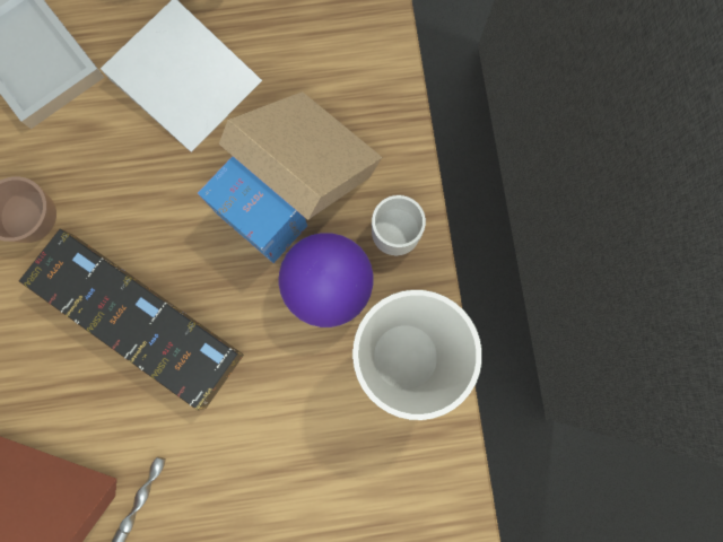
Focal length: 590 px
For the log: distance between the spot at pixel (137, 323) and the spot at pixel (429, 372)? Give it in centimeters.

21.4

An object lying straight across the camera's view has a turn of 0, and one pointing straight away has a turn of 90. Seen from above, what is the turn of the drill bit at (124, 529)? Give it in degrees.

64

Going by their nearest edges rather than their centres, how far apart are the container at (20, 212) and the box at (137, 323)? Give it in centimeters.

1.5

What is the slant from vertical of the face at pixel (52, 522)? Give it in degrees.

38

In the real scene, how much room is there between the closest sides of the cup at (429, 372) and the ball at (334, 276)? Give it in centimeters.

1.4

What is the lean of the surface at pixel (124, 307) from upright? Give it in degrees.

90

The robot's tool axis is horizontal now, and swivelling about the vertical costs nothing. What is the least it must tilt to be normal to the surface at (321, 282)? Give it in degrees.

78

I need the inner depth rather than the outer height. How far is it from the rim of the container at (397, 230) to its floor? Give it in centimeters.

2.9

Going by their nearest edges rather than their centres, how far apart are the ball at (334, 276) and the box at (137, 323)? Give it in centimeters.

4.8

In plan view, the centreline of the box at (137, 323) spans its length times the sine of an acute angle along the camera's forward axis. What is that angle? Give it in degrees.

34

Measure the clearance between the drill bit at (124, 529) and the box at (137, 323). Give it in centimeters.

4.5

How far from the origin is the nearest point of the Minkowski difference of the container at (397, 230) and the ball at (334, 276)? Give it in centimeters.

1.5

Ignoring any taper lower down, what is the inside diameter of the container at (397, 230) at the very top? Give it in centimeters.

3.4

